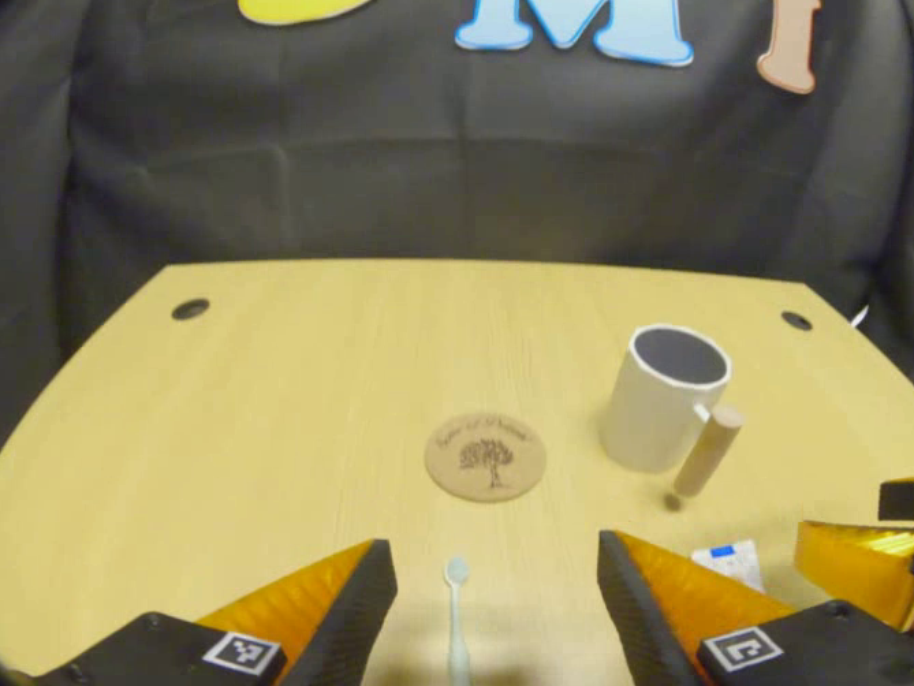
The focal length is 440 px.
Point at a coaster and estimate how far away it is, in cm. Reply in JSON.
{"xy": [481, 450], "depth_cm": 35.9}
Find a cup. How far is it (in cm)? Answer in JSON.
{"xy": [664, 416], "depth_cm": 30.8}
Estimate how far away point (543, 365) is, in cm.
47.6
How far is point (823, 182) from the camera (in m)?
0.624
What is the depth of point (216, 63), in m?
0.497
